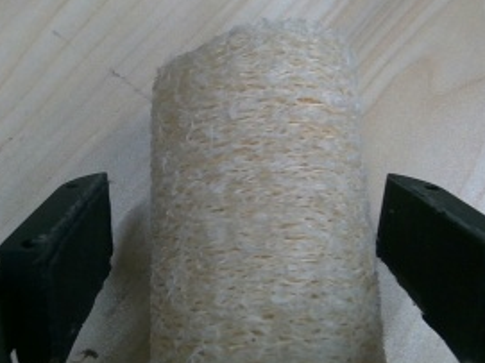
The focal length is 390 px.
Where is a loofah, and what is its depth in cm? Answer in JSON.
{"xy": [258, 219], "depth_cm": 6.7}
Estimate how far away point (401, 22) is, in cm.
13.2
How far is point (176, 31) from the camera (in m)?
0.131
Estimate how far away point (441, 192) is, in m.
0.080
